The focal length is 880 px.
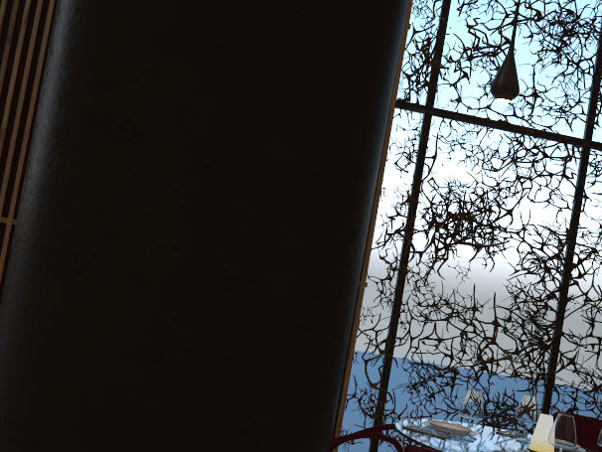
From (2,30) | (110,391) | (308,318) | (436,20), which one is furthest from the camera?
(436,20)

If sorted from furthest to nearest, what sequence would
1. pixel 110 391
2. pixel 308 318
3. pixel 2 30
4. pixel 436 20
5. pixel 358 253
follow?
1. pixel 436 20
2. pixel 2 30
3. pixel 358 253
4. pixel 308 318
5. pixel 110 391

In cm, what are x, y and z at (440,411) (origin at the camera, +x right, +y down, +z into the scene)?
(103, 138, 670)

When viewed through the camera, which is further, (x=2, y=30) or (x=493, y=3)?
(x=493, y=3)

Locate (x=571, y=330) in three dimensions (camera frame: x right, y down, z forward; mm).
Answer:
(2157, 833, 7287)

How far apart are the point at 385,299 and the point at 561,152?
6.18ft

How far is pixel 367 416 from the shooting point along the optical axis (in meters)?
6.88

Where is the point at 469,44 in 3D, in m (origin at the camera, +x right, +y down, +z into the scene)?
(1.33, -1.45, 7.12)

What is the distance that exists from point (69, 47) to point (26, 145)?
5.49m

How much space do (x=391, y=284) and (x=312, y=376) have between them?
20.8 feet

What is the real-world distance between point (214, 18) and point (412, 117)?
650 cm

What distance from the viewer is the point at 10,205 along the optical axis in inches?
232

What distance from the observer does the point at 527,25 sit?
23.8 ft

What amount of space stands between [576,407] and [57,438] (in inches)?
284

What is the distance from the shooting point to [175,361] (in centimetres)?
60

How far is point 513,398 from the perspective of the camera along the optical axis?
6692 millimetres

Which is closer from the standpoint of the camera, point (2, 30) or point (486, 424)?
point (2, 30)

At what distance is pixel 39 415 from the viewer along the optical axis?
2.02 ft

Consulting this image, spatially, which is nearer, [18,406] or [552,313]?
[18,406]

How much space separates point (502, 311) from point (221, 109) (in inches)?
267

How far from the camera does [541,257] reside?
7235 millimetres

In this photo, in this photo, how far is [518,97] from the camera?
6.95 meters

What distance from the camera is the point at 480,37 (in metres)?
7.14
